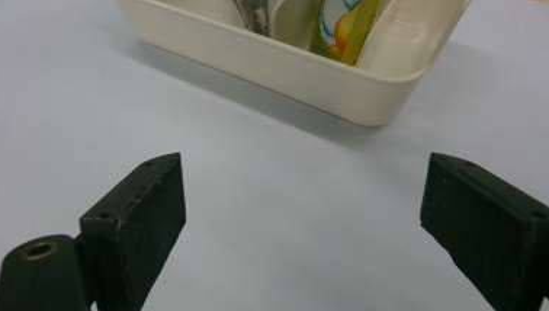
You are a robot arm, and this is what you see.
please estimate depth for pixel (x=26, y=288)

5.2 cm

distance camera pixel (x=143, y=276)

7.2 cm

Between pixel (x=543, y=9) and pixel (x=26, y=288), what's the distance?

39.4 cm

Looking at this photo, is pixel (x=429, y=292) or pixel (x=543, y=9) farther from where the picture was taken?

Pixel (x=543, y=9)

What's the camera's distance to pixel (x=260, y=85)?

21.0 cm

